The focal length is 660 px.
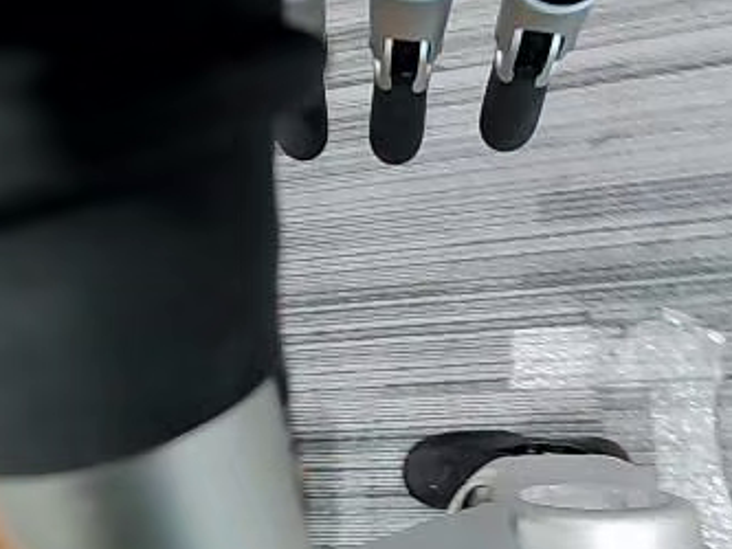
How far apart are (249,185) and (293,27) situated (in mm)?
15

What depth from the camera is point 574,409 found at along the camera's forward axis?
58.0cm

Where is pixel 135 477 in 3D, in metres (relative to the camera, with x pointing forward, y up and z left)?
(0.062, -0.019, 0.022)

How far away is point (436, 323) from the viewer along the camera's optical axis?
622 mm

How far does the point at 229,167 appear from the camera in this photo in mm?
61

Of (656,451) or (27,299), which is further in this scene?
(656,451)

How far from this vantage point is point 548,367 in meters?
0.592

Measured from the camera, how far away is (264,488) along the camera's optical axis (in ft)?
0.228

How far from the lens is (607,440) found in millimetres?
569

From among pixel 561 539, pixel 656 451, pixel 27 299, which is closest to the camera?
pixel 27 299

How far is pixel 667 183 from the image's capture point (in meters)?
0.604

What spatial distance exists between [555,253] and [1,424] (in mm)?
590

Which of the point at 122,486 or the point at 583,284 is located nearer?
the point at 122,486

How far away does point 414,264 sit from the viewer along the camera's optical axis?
0.637 metres

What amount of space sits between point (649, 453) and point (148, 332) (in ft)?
1.914

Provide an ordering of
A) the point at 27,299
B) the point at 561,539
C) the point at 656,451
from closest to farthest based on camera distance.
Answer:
the point at 27,299 < the point at 561,539 < the point at 656,451

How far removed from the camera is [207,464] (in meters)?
0.064

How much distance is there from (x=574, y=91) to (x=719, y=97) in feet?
0.412

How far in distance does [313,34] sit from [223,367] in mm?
34

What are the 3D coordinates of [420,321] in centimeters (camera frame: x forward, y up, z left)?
(62.6, -4.5, -5.2)

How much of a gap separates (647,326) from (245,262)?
580 millimetres

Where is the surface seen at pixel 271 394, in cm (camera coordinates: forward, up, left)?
(7.1, -1.3, 1.0)

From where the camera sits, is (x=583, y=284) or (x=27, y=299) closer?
(x=27, y=299)
